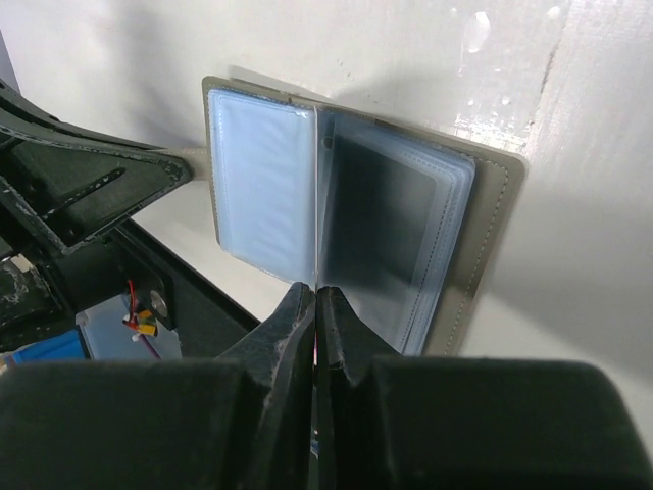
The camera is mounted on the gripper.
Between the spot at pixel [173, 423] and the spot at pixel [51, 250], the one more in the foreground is the spot at pixel [173, 423].
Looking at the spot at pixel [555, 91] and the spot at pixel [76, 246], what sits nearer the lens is the spot at pixel [555, 91].
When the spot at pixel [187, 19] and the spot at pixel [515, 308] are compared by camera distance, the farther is the spot at pixel [187, 19].
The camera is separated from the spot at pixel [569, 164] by 12cm.
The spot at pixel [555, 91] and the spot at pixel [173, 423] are 13cm apart.
